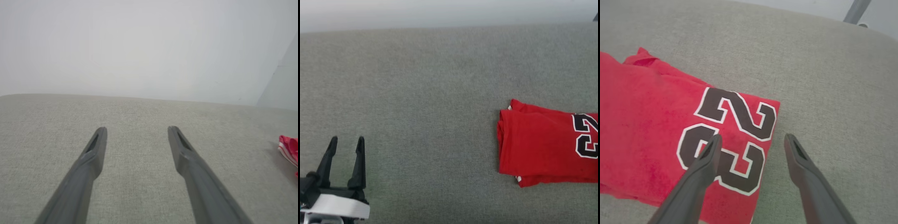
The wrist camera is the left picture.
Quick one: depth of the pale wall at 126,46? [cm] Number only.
51.3
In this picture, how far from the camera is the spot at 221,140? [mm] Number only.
309
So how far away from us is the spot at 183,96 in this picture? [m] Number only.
0.671
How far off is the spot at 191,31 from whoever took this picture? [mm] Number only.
531
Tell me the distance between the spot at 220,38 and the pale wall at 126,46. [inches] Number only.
13.5
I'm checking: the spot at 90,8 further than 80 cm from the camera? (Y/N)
N
